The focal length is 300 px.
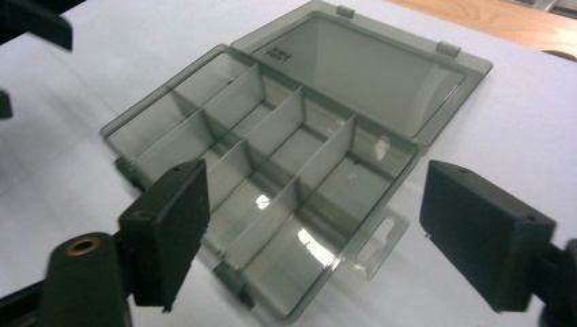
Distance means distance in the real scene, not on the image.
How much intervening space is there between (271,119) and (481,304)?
176 mm

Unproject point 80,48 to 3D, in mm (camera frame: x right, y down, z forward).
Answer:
(-257, -142, 364)

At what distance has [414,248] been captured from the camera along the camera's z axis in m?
0.194

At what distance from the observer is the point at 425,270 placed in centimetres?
18.6

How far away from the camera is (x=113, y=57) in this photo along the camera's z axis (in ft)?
1.136

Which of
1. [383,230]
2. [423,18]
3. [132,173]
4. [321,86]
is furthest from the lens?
[423,18]

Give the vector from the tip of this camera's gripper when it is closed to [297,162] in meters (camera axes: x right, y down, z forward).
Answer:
(-0.001, -0.007, 0.126)

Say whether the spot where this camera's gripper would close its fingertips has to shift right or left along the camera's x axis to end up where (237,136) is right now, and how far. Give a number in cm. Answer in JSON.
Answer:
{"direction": "left", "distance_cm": 4.4}

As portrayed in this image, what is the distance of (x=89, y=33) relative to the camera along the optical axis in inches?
14.96

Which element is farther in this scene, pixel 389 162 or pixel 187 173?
pixel 389 162

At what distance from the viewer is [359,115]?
207 mm

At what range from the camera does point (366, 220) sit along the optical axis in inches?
6.46

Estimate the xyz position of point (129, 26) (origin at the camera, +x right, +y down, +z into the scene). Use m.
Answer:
(-0.203, -0.175, 0.377)

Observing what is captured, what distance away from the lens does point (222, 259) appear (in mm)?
161

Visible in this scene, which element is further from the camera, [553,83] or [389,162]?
[553,83]

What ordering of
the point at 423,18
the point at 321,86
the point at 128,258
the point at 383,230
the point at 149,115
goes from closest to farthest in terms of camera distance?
1. the point at 128,258
2. the point at 383,230
3. the point at 149,115
4. the point at 321,86
5. the point at 423,18

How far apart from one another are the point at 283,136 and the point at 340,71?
0.099 m

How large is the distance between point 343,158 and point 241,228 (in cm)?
9.5

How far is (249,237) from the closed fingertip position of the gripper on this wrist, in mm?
81

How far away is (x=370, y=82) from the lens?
0.905 feet

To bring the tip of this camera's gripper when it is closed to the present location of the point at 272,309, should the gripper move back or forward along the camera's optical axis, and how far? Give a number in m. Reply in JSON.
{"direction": "forward", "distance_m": 0.034}

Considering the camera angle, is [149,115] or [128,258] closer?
[128,258]

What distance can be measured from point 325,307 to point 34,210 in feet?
0.811

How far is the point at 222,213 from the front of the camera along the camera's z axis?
22.1 cm

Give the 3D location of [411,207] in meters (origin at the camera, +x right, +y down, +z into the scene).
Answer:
(0.087, 0.032, 0.208)

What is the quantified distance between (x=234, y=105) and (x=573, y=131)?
267 millimetres

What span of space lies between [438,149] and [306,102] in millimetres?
110
